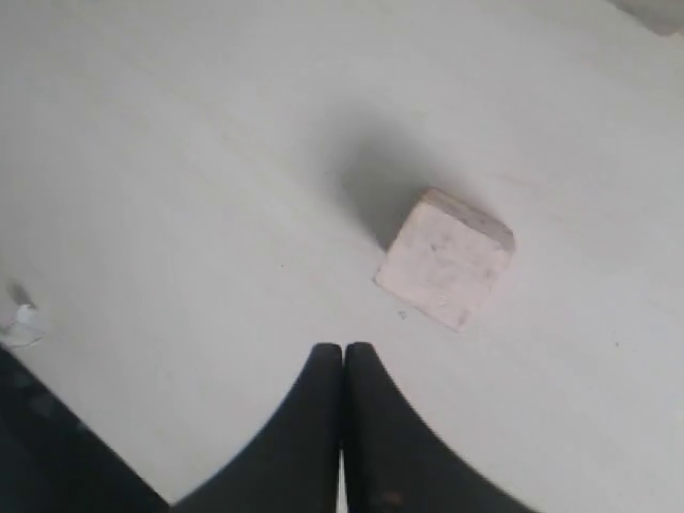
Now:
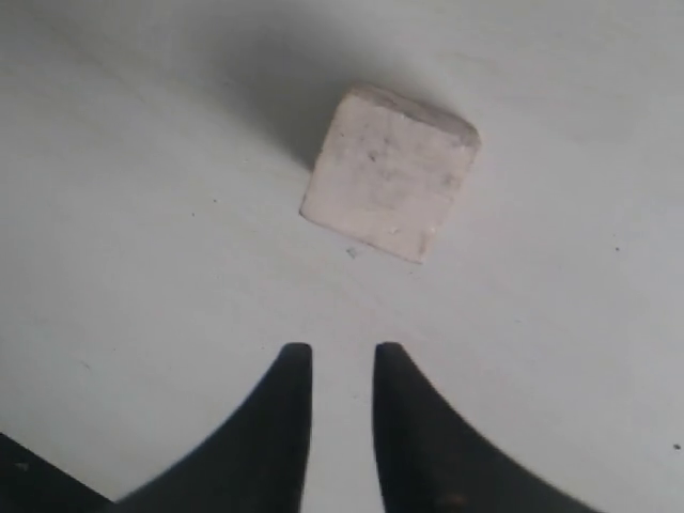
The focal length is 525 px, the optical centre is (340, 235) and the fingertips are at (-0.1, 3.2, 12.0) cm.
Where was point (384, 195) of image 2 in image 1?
[438, 277]
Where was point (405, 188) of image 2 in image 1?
[455, 274]
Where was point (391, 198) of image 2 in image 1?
[443, 280]
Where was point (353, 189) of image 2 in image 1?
[415, 269]
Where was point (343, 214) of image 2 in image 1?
[406, 286]
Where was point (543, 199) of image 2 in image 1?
[561, 297]
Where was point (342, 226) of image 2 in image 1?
[404, 294]
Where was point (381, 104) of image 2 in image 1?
[445, 212]
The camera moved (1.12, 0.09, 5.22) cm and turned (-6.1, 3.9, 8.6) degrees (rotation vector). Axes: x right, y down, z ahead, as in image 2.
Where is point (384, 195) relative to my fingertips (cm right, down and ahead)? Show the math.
Same point in image 1: (438, 277)
Lens distortion: small
Without the rotation = (438, 277) rotated by (6.1, -3.9, -8.6) degrees = (402, 209)
Shift in x = 402 − 384 = 18 px
Pixels from centre = 402 − 340 = 62 px
Depth = (focal length × move right − pixels from centre × move ahead) / shift = (525 × 1.12 − 62 × 5.22) / 18 = (588 − 323.64) / 18 = 264.36 / 18 = 14.7 cm
Right of the camera = (x − centre x) × depth / focal length = (384 − 340) × 14.7 / 525 = 1.2 cm
Down from the camera = (y − centre y) × depth / focal length = (195 − 235) × 14.7 / 525 = -1.1 cm
From the fingertips = (right, down, depth) − fingertips = (1.2, -1.1, 14.7) − (-0.1, 3.2, 12.0) = (1.3, -4.3, 2.7) cm
If I closed now, would that point be between the fingertips? no
